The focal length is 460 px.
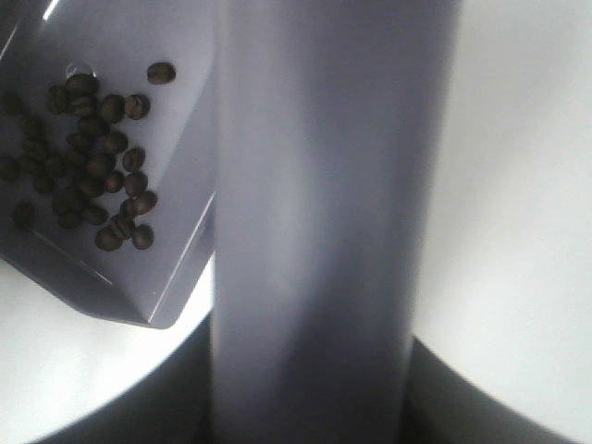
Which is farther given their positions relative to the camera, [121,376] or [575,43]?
[121,376]

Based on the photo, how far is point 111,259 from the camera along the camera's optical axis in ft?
0.638

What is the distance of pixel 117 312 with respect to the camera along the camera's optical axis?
19.5 cm

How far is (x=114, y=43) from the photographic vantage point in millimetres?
167

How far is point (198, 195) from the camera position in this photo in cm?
18.2

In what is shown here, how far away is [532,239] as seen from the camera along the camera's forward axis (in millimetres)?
178

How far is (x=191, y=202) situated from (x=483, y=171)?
0.366 feet

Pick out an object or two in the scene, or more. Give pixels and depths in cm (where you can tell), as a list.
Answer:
- beans (89, 157): 18.0 cm
- pan (176, 268): 19.3 cm
- handle (324, 232)

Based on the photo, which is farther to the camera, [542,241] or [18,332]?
[18,332]

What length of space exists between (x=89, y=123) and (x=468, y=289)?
15.9cm

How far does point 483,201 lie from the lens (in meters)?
0.175

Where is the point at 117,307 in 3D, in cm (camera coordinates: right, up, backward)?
(-7.5, -4.3, -19.7)

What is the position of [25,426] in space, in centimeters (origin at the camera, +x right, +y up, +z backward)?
(-13.0, -10.6, -22.4)

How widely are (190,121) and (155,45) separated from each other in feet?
0.093

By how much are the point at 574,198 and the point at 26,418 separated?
0.258 metres

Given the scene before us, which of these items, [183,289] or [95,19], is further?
[183,289]

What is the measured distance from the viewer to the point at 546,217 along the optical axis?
175 millimetres

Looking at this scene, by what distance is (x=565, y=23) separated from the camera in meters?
0.155
